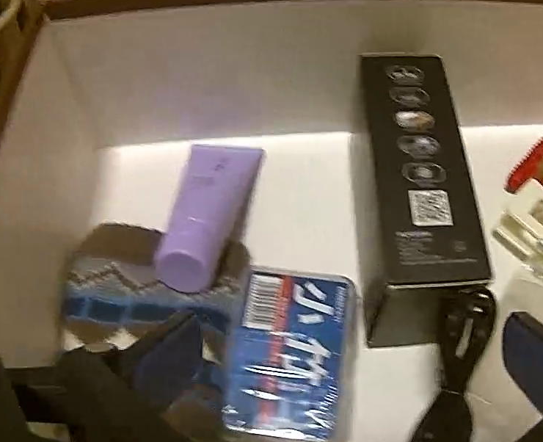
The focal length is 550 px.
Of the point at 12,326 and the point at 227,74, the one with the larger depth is the point at 227,74.
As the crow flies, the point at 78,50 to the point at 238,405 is 19 cm.
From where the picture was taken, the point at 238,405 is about 23 cm away.
